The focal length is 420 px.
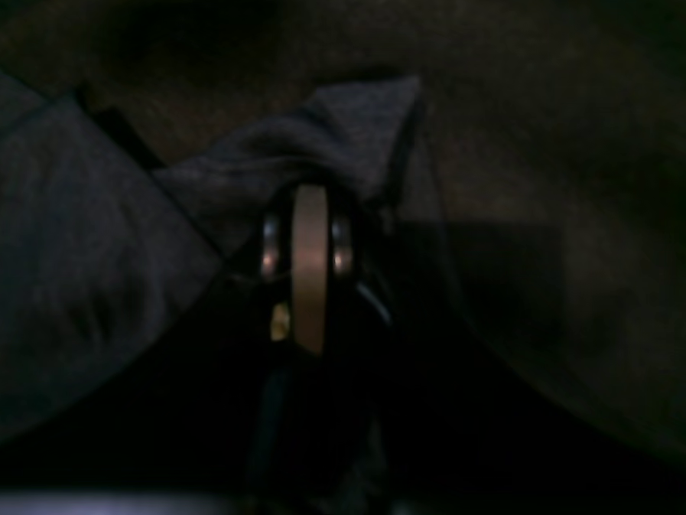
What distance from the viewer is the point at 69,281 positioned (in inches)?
4.97

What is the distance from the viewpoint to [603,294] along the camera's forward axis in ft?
0.377

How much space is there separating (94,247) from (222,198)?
44mm

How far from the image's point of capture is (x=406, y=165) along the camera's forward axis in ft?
0.372

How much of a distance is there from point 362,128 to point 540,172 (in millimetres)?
47

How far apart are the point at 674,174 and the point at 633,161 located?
10mm

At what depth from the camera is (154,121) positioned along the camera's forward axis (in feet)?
0.393

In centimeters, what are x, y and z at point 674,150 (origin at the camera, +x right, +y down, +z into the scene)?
(8.1, -2.7, 10.7)

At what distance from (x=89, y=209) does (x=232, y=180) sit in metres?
0.046

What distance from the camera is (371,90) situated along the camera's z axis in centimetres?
11.1

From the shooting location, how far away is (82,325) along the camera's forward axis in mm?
128

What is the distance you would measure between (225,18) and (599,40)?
97mm

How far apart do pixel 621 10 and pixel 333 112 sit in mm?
73

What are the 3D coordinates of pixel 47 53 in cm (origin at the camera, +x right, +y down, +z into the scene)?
(-9.1, -6.2, 12.2)

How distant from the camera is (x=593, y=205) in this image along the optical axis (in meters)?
0.111

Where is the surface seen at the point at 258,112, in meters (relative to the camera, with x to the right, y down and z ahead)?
(-0.024, -0.041, 0.116)

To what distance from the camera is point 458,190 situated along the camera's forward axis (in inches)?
4.51

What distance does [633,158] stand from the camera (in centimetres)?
10.9
